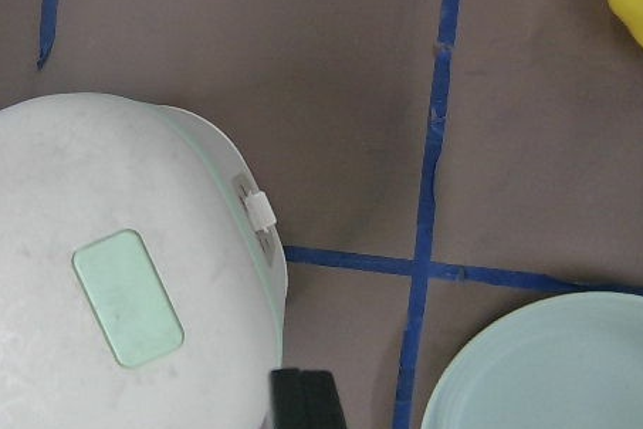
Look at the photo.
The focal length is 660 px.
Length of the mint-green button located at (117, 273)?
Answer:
4.5 cm
